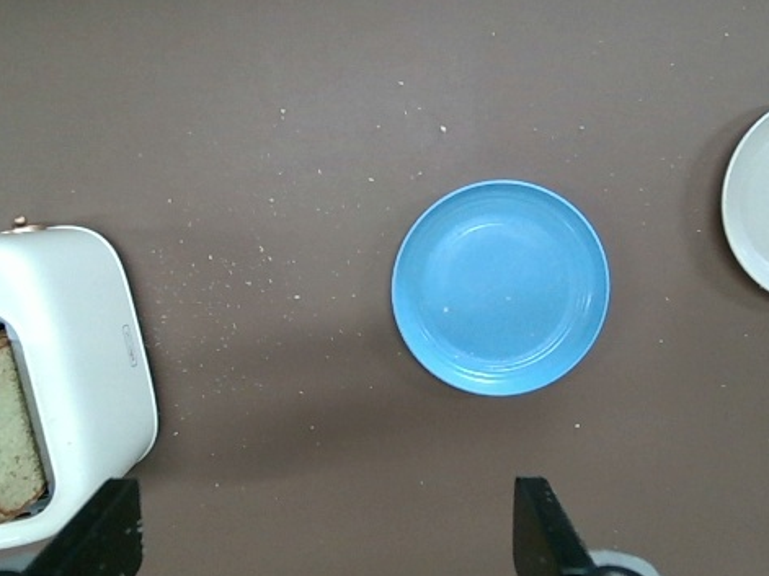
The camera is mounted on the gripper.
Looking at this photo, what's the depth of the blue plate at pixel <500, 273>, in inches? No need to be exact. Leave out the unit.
23
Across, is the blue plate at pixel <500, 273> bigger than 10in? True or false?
false
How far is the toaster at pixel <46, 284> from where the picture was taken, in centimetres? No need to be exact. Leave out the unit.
45
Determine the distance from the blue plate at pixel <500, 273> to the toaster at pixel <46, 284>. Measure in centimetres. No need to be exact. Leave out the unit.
38
